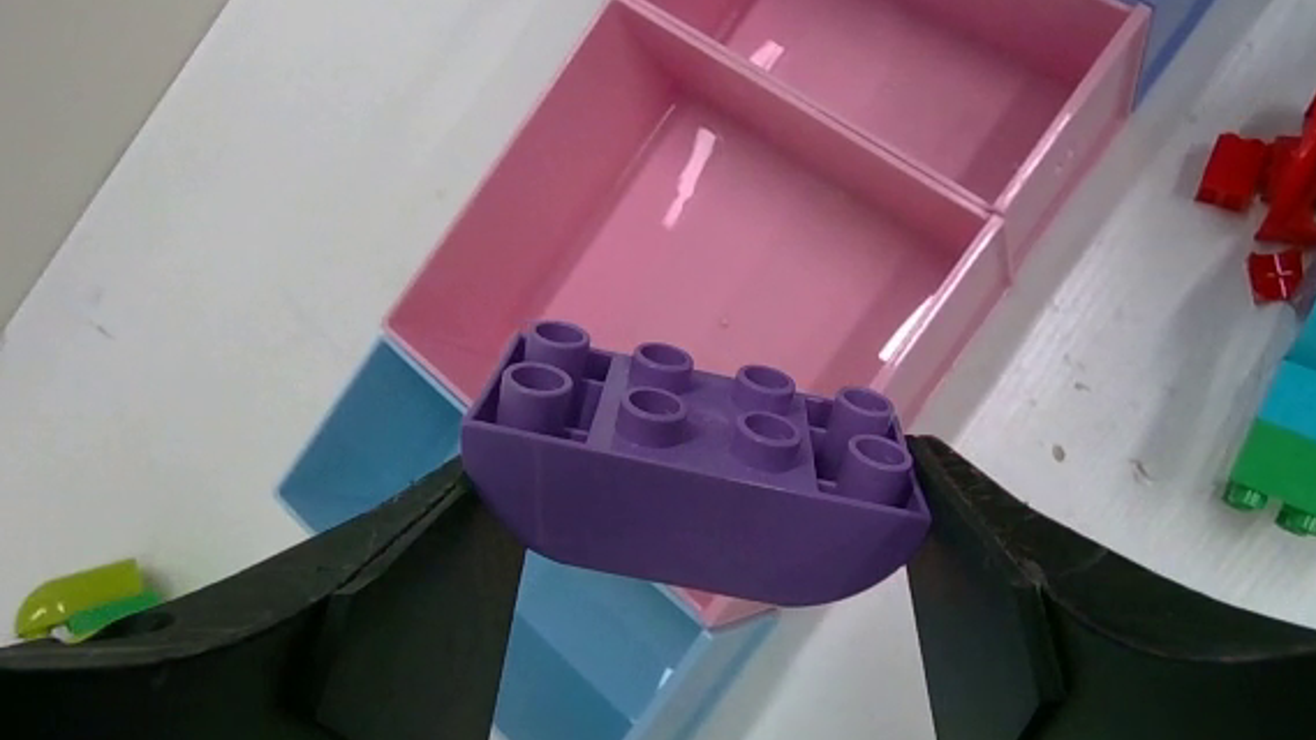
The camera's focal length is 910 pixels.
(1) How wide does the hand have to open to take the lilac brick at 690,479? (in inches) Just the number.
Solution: 1.2
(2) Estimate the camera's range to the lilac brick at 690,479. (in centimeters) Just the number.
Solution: 11.2
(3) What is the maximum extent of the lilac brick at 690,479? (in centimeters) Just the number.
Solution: 6.0
